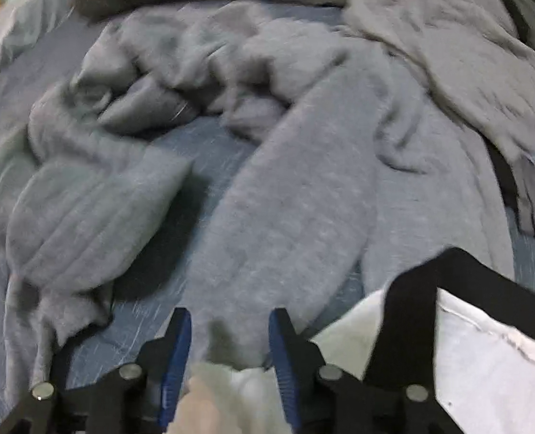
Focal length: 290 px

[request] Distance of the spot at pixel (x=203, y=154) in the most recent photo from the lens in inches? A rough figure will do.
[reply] 9 inches
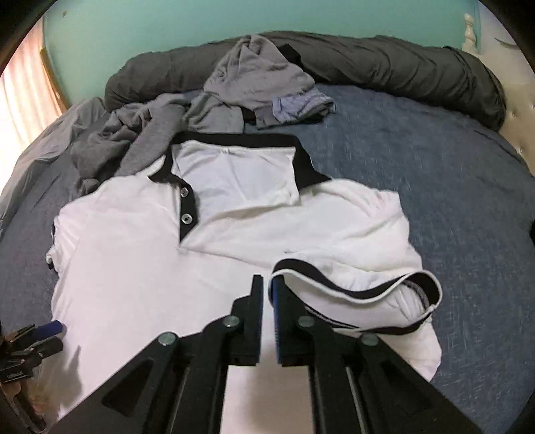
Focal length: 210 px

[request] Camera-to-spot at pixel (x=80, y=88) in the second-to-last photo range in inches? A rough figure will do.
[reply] 8 inches
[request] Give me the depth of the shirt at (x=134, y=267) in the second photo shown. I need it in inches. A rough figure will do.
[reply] 8 inches
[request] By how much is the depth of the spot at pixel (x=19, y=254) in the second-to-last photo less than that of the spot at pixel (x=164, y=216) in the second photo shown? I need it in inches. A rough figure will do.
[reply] 4 inches
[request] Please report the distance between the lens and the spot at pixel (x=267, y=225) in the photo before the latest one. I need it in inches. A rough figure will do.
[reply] 7 inches
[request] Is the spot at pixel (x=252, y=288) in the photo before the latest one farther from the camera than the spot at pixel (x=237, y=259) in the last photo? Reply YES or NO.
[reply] NO
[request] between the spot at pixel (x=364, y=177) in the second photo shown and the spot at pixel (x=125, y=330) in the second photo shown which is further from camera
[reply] the spot at pixel (x=364, y=177) in the second photo shown
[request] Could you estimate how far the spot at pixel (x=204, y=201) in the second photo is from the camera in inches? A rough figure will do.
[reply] 10 inches
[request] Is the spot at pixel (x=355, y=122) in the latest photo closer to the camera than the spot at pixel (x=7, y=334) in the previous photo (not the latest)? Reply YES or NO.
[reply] NO
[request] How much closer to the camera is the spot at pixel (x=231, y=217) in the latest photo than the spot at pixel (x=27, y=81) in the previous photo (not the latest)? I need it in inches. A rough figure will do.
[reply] 8 inches
